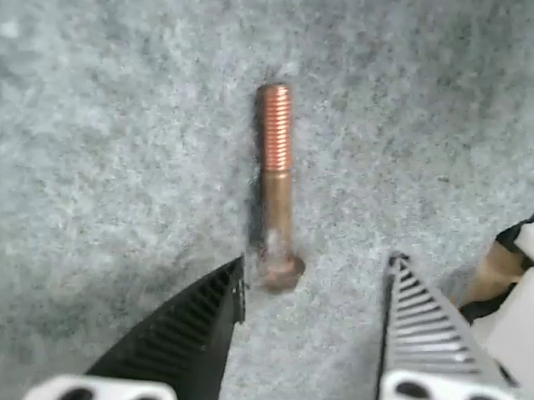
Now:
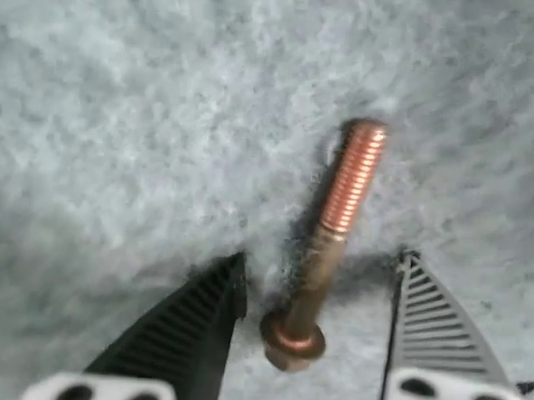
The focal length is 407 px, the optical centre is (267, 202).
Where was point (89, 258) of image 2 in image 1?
[140, 261]
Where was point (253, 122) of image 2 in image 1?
[206, 121]
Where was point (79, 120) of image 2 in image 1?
[94, 169]
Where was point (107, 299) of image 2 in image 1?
[164, 286]
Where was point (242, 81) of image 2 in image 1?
[186, 98]
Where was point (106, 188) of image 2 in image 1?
[130, 207]
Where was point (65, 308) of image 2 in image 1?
[139, 303]
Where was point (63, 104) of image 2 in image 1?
[80, 163]
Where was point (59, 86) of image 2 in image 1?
[72, 152]
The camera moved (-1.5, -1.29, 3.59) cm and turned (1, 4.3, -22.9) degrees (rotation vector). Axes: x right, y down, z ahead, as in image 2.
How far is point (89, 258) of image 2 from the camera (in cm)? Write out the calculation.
Match in image 1: (140, 261)
Lens distortion: small
Corrected for the turn = (140, 261) rotated by (-1, -4.3, 22.9) degrees = (91, 208)
Disparity in y = 208 - 258 = -50 px
Pixels from centre = 208 - 202 = 6 px
Depth = (focal length * move down - pixels from centre * move ahead) / disparity = (407 * (-1.29) - 6 * 3.59) / (-50) = (-525.03 - 21.54) / (-50) = -546.57 / (-50) = 10.9 cm
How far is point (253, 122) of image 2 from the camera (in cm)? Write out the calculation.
Match in image 1: (206, 121)
Lens distortion: small
Corrected for the turn = (206, 121) rotated by (-1, -4.3, 22.9) degrees = (211, 104)
Disparity in x = 211 - 253 = -42 px
Pixels from centre = 211 - 267 = -56 px
Depth = (focal length * move right - pixels from centre * move ahead) / disparity = (407 * (-1.5) - (-56) * 3.59) / (-42) = (-610.5 - (-201.04)) / (-42) = -409.46 / (-42) = 9.7 cm
